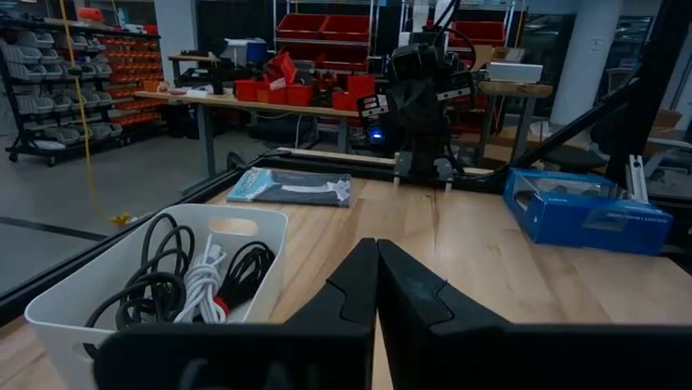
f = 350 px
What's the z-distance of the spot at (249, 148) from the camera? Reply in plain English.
Roughly 152.6 inches.
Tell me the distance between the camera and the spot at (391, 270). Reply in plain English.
The camera is 3.3 inches from the spot at (391, 270).
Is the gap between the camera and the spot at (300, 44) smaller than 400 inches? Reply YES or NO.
YES
